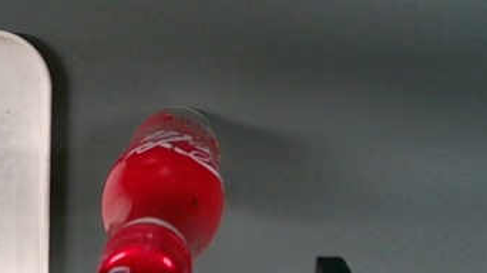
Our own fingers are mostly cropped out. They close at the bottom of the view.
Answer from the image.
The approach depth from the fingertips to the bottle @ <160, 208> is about 0.039 meters.
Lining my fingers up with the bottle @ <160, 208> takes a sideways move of 0.002 meters right.
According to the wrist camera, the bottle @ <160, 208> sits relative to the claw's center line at 0.003 meters up.
